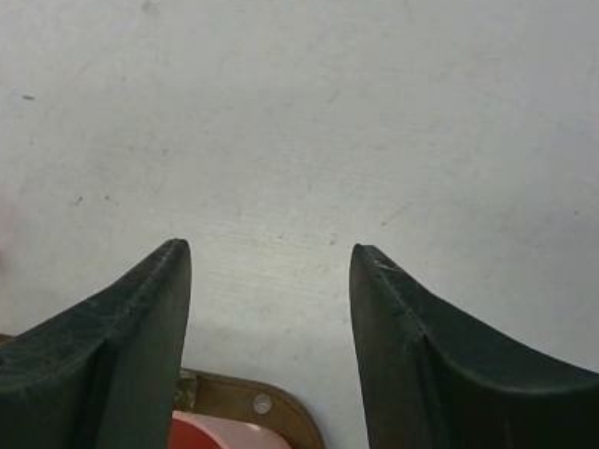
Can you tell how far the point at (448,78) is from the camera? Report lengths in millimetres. about 417 mm
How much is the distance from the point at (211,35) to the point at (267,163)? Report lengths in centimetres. about 12.3 cm
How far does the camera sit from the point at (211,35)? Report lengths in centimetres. about 47.1 cm
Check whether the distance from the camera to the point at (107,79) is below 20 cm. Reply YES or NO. NO
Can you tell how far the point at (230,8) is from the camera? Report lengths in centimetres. about 47.3 cm
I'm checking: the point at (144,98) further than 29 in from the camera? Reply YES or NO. NO
